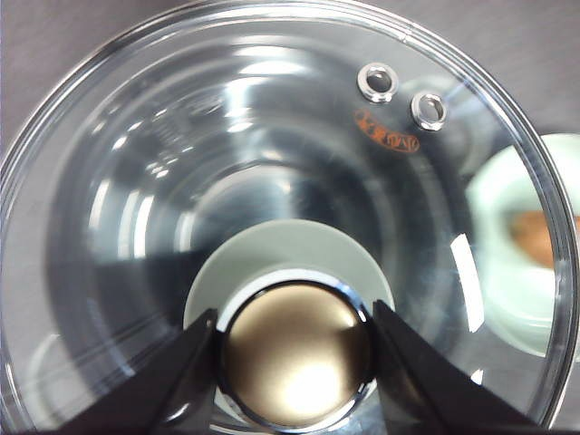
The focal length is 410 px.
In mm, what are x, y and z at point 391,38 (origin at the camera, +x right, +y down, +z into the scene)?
(36, -73, 168)

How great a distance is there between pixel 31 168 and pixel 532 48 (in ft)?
1.415

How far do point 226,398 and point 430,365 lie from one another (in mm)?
54

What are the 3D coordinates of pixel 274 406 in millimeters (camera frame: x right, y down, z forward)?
(-7, 50, 109)

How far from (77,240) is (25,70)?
0.776ft

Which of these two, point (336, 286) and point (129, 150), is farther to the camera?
point (129, 150)

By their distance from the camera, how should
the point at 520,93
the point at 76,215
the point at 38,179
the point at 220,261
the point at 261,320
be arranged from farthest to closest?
the point at 520,93 → the point at 76,215 → the point at 38,179 → the point at 220,261 → the point at 261,320

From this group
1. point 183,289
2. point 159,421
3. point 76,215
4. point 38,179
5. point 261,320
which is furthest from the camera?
point 183,289

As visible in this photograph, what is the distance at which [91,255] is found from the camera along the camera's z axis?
21.4cm

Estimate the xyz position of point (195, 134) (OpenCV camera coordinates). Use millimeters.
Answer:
(-61, -47, 237)

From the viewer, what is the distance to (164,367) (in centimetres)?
8.8

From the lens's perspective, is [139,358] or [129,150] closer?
[129,150]

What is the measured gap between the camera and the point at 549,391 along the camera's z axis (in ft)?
0.563

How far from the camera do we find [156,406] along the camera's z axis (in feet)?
0.243

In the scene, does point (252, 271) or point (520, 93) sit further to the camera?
point (520, 93)

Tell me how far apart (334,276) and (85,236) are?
149 millimetres

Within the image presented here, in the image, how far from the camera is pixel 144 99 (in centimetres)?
18.2

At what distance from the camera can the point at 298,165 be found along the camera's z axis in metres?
0.304

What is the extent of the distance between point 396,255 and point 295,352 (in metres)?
0.201

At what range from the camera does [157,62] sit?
0.167 m

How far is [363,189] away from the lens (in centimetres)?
30.1

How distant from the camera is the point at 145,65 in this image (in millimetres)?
165

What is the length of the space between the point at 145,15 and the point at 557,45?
0.390 m
